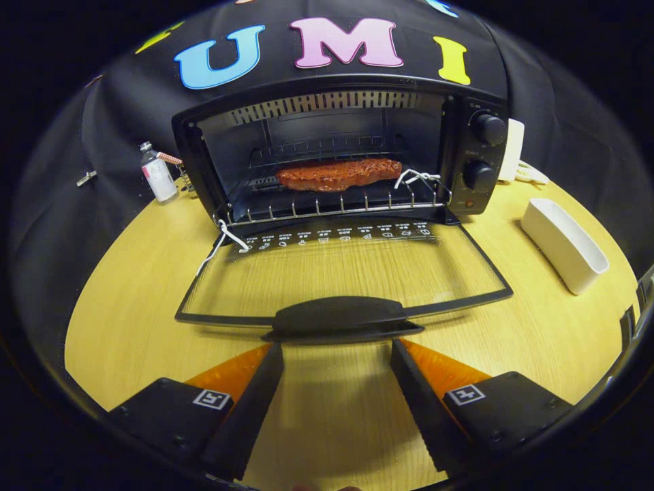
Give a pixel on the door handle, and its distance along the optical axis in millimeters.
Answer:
[336, 319], 130 millimeters

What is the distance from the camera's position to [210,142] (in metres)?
0.184

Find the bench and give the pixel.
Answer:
(115,300)

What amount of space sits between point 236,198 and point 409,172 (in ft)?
0.645

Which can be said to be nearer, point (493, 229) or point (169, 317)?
point (169, 317)

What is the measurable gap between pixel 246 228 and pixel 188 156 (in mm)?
116

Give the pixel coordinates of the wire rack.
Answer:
(333, 204)

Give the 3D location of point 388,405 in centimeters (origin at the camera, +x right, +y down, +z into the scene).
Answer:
(3.9, 11.8, 10.4)

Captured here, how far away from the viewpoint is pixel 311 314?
13.6cm

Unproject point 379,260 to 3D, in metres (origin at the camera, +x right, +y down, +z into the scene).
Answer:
(0.049, 0.016, 0.203)

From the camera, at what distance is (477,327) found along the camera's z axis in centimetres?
13.4

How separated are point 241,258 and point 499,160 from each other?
1.005 ft

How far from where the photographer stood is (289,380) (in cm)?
12.8

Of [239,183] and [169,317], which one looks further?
[239,183]

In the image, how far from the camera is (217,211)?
22.5cm

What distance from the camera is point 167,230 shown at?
0.336 metres

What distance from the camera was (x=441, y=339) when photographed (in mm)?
135

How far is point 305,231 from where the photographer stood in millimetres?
254

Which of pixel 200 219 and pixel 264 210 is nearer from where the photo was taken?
pixel 264 210

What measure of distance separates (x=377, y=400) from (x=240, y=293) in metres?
0.156
